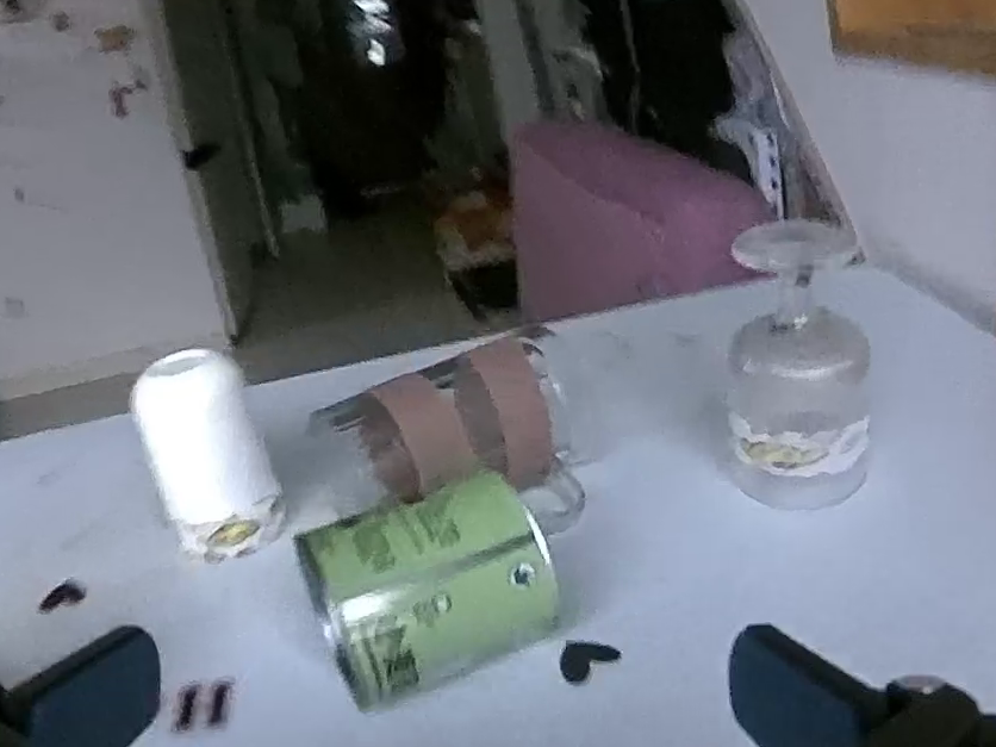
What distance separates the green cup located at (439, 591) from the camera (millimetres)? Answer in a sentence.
From the lens, the green cup located at (439, 591) is about 313 millimetres away.
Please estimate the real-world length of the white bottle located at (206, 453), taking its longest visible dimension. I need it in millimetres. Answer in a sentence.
Along its longest axis, the white bottle located at (206, 453) measures 109 millimetres.
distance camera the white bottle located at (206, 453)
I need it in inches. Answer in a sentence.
The camera is separated from the white bottle located at (206, 453) by 17.1 inches.
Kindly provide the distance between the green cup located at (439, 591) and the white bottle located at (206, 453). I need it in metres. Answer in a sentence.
The green cup located at (439, 591) and the white bottle located at (206, 453) are 0.174 metres apart.
